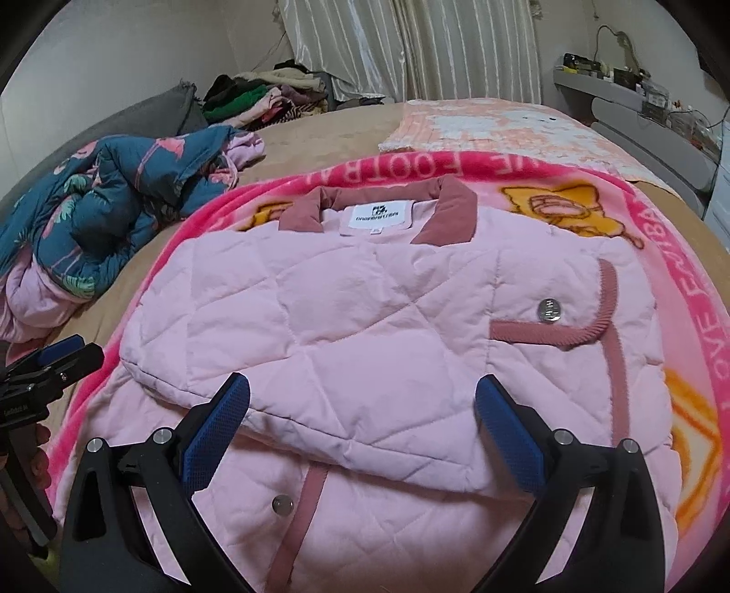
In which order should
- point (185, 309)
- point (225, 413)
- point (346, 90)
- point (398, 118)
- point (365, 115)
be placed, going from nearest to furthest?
point (225, 413), point (185, 309), point (398, 118), point (365, 115), point (346, 90)

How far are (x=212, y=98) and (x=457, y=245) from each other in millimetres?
2175

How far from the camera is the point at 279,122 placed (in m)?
1.545

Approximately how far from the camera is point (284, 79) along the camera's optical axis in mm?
1538

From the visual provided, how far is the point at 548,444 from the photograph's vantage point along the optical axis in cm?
6.0

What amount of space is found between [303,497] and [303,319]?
112mm

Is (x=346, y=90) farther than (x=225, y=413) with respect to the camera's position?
Yes

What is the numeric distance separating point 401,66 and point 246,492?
8.368ft

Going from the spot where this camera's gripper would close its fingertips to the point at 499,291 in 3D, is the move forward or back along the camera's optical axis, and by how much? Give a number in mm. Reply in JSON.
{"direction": "forward", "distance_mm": 22}

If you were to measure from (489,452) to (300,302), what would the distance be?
0.462 feet

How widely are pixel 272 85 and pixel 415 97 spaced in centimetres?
116.1

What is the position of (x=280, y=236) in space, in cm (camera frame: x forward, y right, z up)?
(24.2, -7.5, 5.7)

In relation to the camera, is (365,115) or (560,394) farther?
(365,115)

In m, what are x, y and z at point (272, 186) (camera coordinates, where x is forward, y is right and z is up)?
(0.497, -0.178, 0.221)

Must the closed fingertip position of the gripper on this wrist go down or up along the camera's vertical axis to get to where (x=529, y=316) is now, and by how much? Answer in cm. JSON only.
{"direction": "up", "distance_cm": 2.8}

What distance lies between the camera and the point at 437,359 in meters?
0.138

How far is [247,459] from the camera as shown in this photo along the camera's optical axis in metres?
0.155

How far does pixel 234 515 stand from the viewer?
0.409ft

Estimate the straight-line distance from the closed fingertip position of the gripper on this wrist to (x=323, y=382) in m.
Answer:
0.024

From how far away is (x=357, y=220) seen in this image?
33.2cm

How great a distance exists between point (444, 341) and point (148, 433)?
0.841 feet

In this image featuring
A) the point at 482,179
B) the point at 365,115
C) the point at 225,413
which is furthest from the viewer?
the point at 365,115

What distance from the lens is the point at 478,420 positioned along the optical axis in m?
0.110

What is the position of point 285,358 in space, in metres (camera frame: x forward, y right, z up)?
(0.153, -0.044, -0.034)

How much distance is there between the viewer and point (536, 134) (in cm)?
56.4

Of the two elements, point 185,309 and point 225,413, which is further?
point 185,309

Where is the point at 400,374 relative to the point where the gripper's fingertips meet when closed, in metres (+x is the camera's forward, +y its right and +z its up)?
(0.006, 0.017, 0.000)
